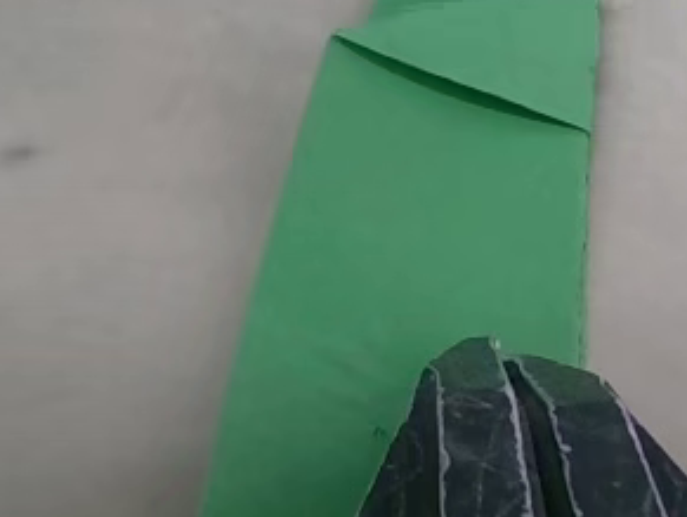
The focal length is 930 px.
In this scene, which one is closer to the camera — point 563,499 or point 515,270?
point 563,499

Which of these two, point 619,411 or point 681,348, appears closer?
point 619,411

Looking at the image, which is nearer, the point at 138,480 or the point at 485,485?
the point at 485,485

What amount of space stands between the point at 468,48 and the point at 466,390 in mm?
61

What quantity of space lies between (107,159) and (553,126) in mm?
58

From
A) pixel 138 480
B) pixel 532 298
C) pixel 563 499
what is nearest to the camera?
pixel 563 499

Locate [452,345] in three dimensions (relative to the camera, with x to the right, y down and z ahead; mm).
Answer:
(13, 10, 106)

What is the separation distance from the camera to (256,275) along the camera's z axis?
0.350 ft

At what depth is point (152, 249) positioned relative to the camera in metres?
0.105

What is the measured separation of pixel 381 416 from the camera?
0.097 meters

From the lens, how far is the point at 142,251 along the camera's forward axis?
0.105 meters

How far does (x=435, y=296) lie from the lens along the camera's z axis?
0.352 ft

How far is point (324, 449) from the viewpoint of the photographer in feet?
0.309

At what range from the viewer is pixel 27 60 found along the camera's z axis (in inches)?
4.79

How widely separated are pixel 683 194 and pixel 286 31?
59 mm

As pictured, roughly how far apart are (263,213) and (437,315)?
2.4cm

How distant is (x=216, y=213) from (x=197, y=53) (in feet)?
0.091

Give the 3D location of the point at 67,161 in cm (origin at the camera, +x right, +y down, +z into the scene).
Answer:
(-3.2, -1.1, 11.2)

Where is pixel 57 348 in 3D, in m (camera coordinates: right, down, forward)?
(-0.029, 0.009, 0.097)

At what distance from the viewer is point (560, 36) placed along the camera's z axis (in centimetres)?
13.7

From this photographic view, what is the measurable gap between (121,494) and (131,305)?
21mm

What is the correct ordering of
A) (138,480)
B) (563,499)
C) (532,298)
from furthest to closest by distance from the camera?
1. (532,298)
2. (138,480)
3. (563,499)

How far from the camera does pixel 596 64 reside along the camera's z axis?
5.36 inches
